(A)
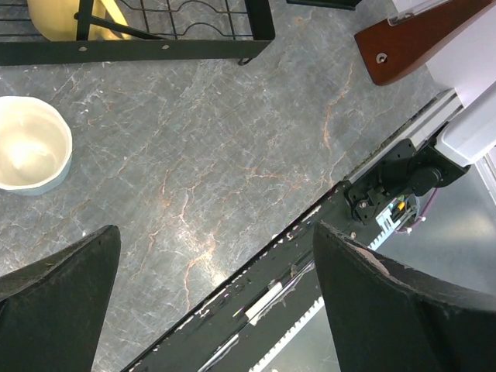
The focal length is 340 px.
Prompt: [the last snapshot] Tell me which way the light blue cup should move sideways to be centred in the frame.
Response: Right.

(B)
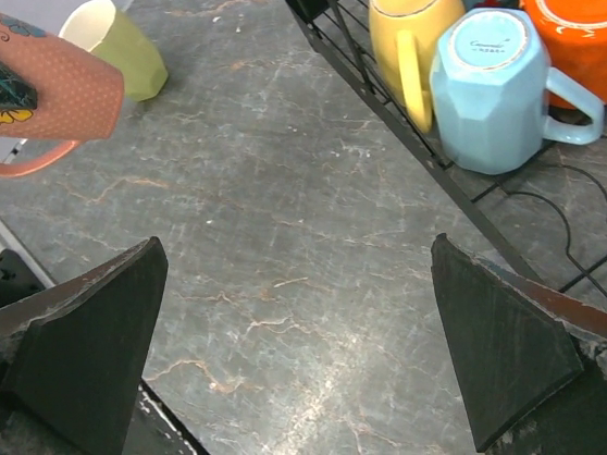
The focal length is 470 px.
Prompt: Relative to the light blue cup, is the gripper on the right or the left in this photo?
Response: Left.

